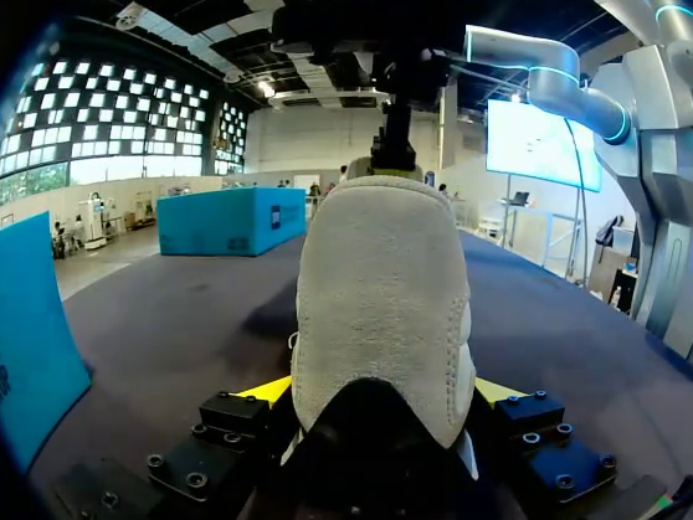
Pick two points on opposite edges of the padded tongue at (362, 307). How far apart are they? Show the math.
Actual size ≈ 6.4 cm
Endpoints: (297, 303), (470, 316)
Size in the image = √((470 - 297)² + (316 - 303)²) = 173 px
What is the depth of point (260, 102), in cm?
577.0
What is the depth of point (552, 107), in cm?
38.5
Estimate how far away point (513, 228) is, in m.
3.988
